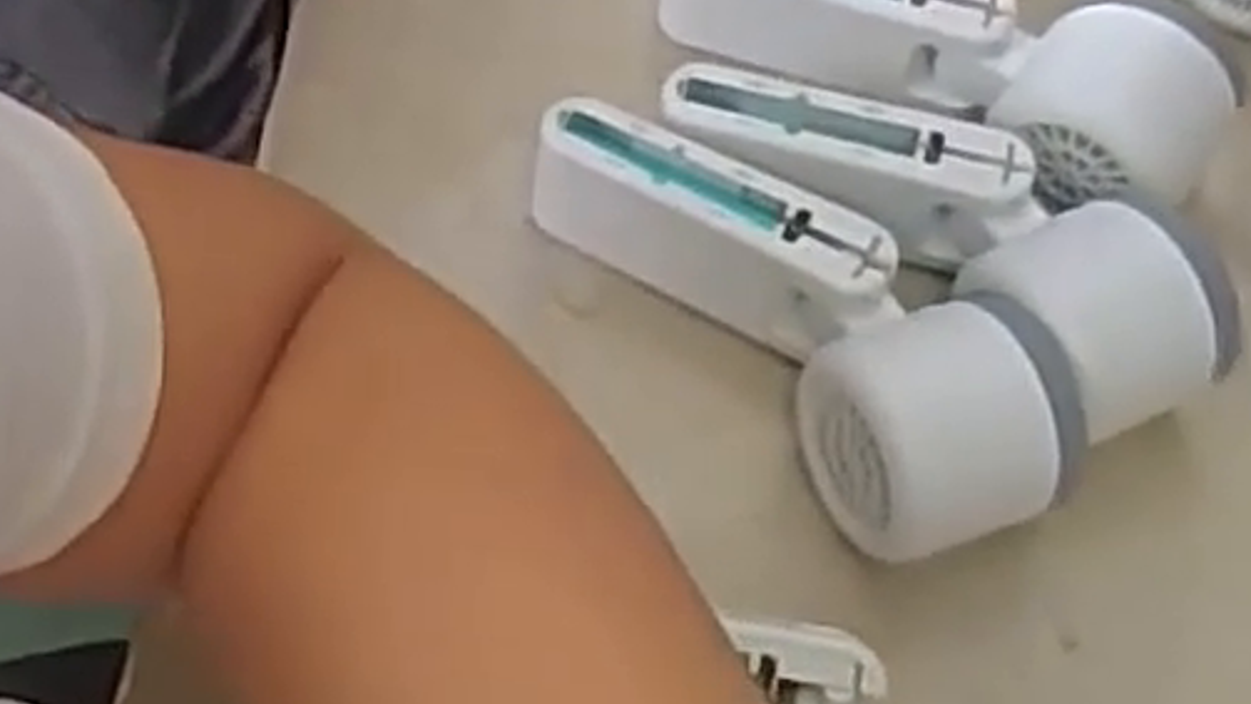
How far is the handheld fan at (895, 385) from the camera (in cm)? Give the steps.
Opposite edges: (545, 115), (1036, 519)
Real size ≈ 17.3 cm
Size in the image = √((1036 - 545)² + (519 - 115)²) = 636 px
Focal length ≈ 1740 px
Distance from the camera = focal length × real size / size in the image = 1740 × 17.3 / 636 = 47.3 cm
